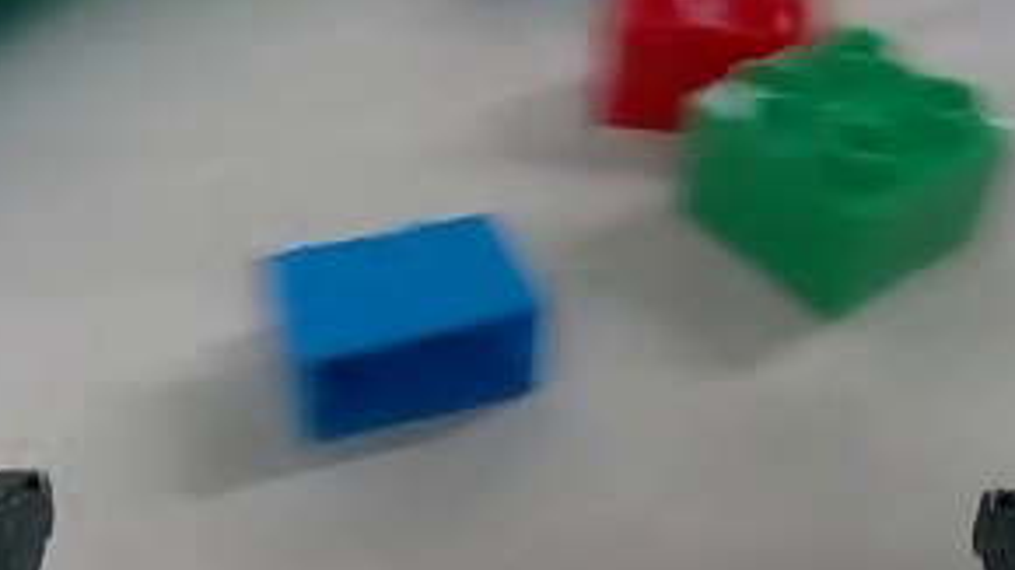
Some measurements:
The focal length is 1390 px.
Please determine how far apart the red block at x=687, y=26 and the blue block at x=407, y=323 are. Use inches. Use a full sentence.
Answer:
A string stretched from the red block at x=687, y=26 to the blue block at x=407, y=323 would measure 3.1 inches.
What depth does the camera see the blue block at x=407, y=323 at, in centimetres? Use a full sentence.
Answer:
From the viewpoint of this photo, the blue block at x=407, y=323 is 17.5 centimetres away.
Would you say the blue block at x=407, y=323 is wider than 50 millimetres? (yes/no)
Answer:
no
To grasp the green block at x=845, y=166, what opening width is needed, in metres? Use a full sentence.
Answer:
From the image, the width of the green block at x=845, y=166 is estimated at 0.042 metres.
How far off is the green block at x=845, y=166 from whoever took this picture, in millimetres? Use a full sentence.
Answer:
The green block at x=845, y=166 appears at a camera distance of 191 millimetres.
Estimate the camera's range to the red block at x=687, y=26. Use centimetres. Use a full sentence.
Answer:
The camera is separated from the red block at x=687, y=26 by 21.7 centimetres.
